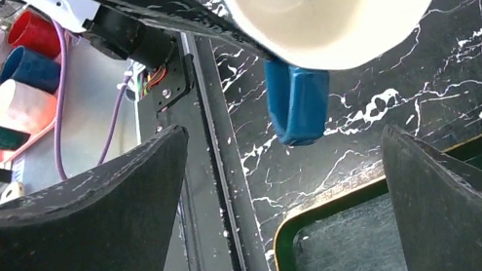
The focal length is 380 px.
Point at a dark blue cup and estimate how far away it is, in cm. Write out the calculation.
Pixel: (25, 65)
Edges: (28, 83), (34, 52)
Span in the image = sqrt((34 - 28)^2 + (83 - 52)^2) = 32 px
Actual span ≈ 6.4 cm
Distance from the camera = focal length * actual span / span in the image = 380 * 6.4 / 32 = 76.0 cm
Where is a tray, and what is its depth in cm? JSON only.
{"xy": [339, 253], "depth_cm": 35.6}
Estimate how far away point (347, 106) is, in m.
0.414
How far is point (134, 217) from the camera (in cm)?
9.8
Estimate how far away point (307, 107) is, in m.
0.145
